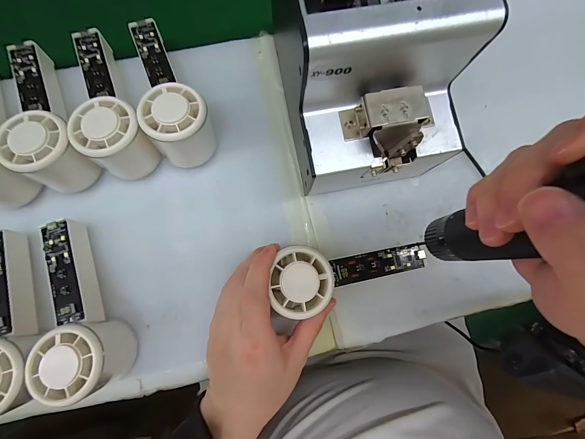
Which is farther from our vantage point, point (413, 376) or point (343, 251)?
point (413, 376)

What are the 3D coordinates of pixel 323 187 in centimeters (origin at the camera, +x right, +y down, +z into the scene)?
(3.1, -3.3, 29.0)

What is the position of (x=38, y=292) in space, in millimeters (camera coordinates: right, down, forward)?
(-245, 71, 275)

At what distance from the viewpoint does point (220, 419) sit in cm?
23.1

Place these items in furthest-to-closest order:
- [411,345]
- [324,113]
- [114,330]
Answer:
[411,345], [114,330], [324,113]

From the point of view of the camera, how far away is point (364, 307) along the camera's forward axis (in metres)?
0.280

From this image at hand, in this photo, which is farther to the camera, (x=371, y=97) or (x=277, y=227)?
(x=277, y=227)

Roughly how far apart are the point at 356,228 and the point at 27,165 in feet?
0.957

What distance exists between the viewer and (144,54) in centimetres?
27.7

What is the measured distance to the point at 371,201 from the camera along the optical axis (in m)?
0.294

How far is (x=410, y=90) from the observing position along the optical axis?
0.204 meters

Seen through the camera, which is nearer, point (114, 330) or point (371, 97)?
point (371, 97)

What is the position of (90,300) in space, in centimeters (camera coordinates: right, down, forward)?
(-17.8, 7.1, 25.0)

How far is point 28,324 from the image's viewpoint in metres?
0.252

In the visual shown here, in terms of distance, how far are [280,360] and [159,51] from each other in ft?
1.000

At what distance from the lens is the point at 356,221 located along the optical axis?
29.1 cm

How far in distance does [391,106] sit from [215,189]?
0.185 meters

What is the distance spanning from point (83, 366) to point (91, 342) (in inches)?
0.69

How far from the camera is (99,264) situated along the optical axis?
0.277 m

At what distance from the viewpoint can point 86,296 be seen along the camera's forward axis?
249 mm

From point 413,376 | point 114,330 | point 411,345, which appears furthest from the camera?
point 411,345

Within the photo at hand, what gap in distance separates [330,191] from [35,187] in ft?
0.955

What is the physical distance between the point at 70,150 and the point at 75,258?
0.095m
